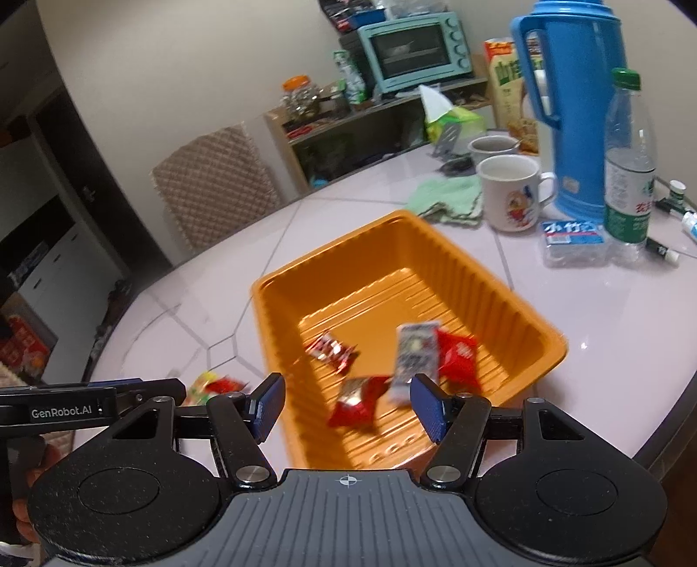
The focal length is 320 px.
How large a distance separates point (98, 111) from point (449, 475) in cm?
168.4

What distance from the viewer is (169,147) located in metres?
1.168

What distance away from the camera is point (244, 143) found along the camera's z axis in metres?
1.085

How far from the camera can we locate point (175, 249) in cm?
145.2

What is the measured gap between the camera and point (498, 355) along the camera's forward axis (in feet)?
0.890

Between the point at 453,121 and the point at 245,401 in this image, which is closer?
the point at 245,401

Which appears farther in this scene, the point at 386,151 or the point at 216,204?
the point at 386,151

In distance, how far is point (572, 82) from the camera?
0.248 meters

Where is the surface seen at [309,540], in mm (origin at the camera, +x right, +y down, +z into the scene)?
(-6, 37, 40)

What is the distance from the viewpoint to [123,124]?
102.2cm

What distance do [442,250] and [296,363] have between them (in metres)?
0.186

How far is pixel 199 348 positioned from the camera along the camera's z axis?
1.457ft

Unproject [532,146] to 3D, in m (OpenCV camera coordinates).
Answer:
(0.363, -0.307, 0.516)

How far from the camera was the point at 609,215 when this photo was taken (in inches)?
10.68

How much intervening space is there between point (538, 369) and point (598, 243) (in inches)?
8.54

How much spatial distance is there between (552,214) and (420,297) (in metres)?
0.246

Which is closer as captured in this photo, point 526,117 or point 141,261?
point 526,117
